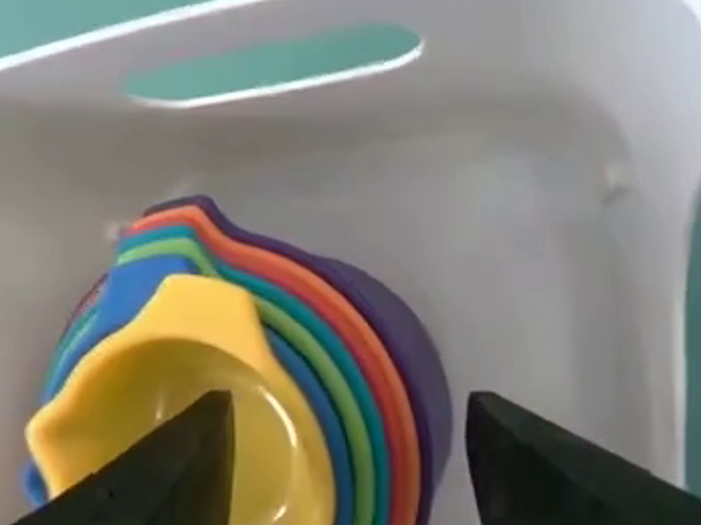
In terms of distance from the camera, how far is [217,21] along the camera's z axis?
0.330ft

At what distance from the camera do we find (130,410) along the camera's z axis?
0.386 feet

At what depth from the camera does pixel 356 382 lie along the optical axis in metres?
0.11

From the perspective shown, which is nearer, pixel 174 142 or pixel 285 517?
pixel 285 517

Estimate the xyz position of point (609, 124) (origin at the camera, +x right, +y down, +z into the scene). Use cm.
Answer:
(5.9, -3.2, 15.9)

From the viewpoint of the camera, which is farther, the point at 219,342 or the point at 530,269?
the point at 530,269

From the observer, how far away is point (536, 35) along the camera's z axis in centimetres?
11.5

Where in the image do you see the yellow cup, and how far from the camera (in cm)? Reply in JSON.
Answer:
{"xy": [269, 439], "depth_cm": 11.2}

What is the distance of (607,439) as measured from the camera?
0.527 ft

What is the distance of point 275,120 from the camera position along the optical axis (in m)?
0.17

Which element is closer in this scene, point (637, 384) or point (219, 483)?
point (219, 483)

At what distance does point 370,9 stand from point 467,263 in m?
0.08

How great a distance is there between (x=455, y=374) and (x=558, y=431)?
0.259 ft

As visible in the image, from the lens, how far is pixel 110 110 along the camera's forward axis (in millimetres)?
138

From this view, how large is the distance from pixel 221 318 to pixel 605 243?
0.324 feet

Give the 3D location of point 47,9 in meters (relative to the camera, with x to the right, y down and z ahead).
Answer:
(-0.096, -0.081, 0.205)

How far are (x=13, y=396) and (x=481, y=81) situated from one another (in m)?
0.13

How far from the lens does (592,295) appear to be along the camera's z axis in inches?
6.35
